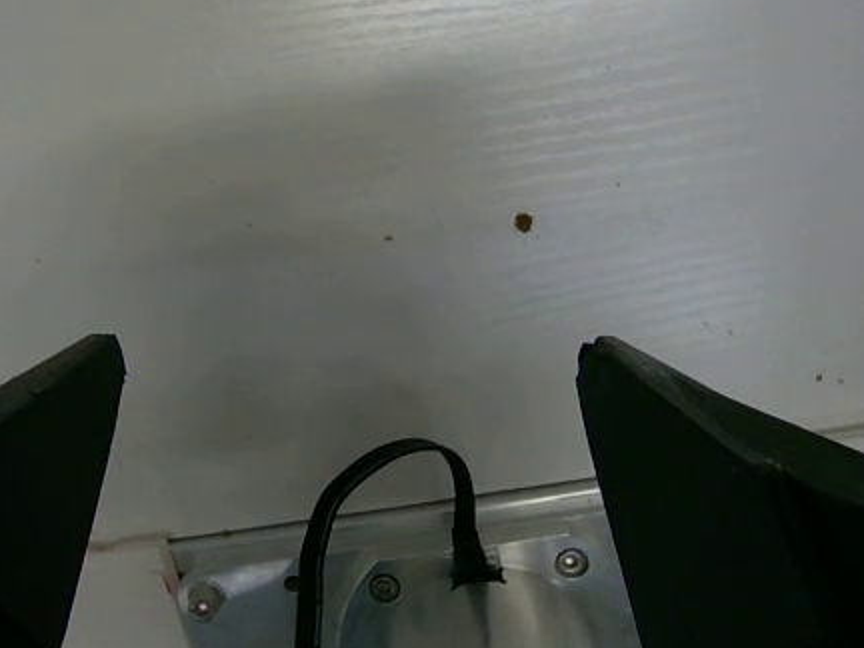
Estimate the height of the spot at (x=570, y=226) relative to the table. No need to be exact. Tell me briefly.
Measured up from the table, the spot at (x=570, y=226) is at 0 centimeters.

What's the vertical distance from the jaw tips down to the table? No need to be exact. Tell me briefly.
The tool tip's height over the table is 9 centimeters.

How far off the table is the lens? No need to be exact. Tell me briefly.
The lens's height over the table is 23 centimeters.

